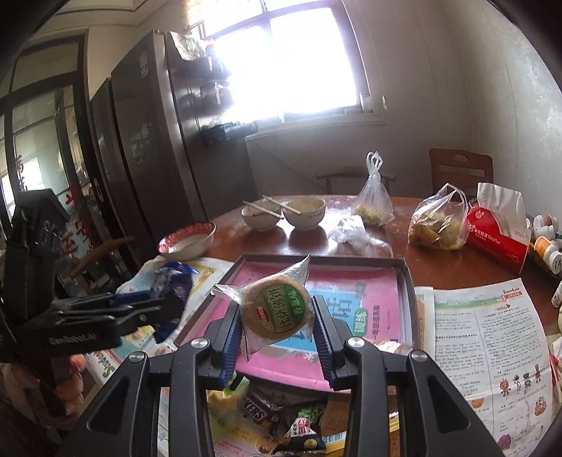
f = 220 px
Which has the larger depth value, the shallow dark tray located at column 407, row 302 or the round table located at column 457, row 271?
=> The round table
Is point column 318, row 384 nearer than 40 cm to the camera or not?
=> Yep
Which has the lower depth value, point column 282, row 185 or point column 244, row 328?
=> Point column 244, row 328
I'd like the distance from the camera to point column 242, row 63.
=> 107.5 cm
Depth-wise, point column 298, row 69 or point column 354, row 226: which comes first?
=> Point column 354, row 226
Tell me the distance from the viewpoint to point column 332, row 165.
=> 125.6 cm
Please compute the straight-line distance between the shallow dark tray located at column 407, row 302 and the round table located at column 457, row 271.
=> 16.2 cm
